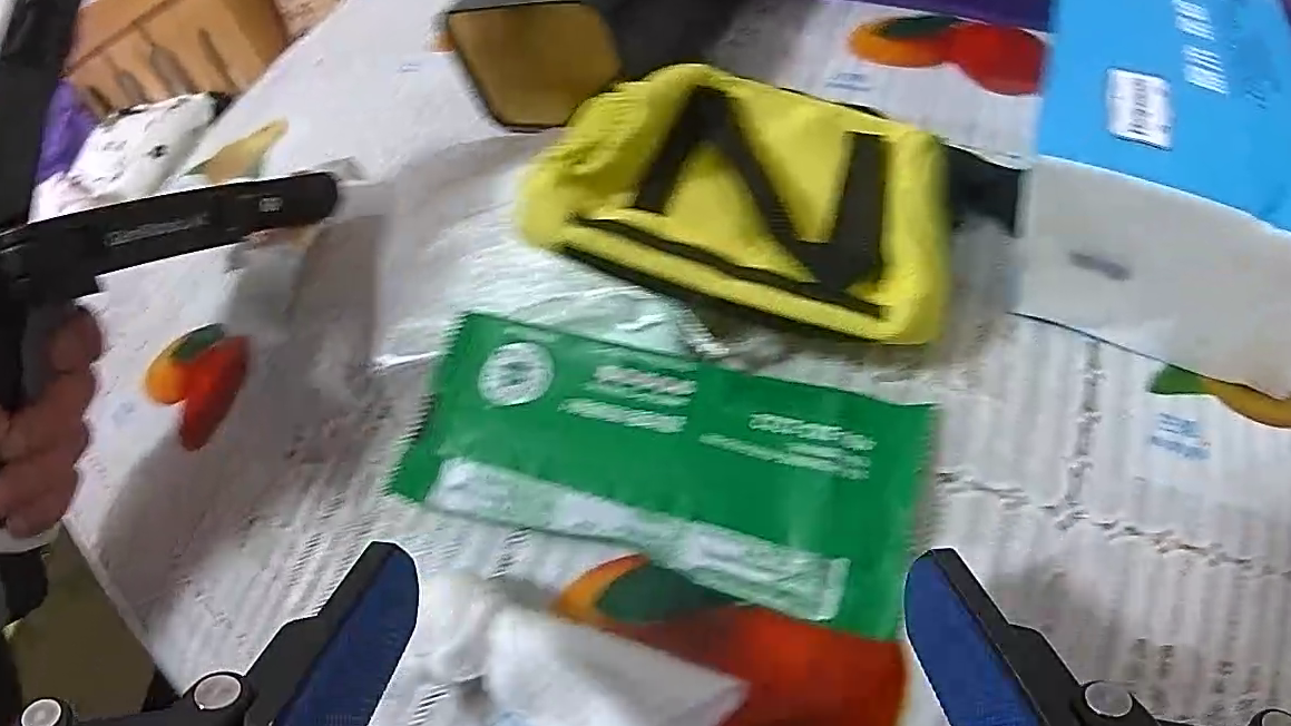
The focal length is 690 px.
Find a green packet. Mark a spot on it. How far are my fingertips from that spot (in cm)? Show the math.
Where the fingertips would meet: pixel (666, 557), depth ≈ 12.9 cm
Green packet: pixel (779, 492), depth ≈ 15.1 cm
Ahead = object depth - fingertip depth = 15.1 - 12.9 = 2.2 cm
Right of the fingertips ≈ 2.5 cm
Down from the fingertips ≈ -0.9 cm
Distance = sqrt(ahead^2 + right^2 + down^2) = sqrt(2.2^2 + 2.5^2 + (-0.9)^2) = 3.4 cm
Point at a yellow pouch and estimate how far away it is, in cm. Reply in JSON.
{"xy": [803, 211], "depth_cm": 16.6}
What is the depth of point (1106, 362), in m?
0.149
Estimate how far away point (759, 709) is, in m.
0.131
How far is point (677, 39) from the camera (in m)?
0.242
